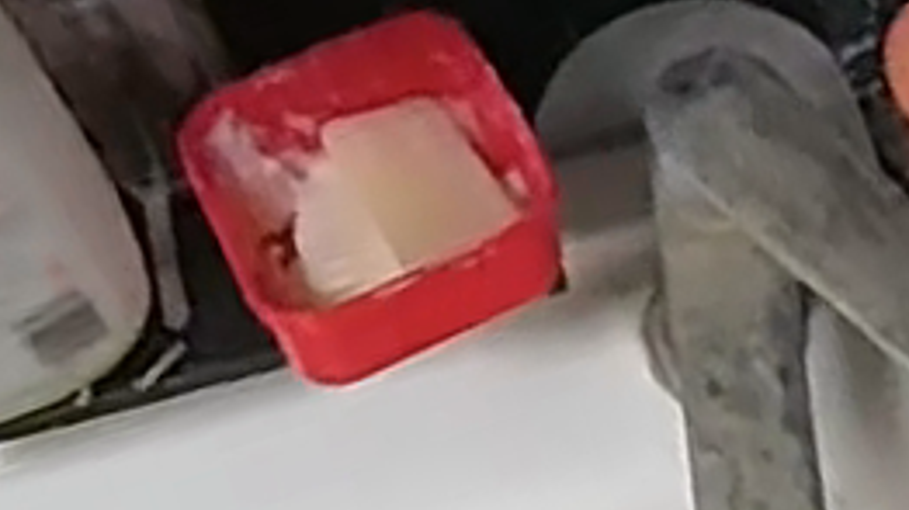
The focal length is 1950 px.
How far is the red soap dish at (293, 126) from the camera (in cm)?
53.8
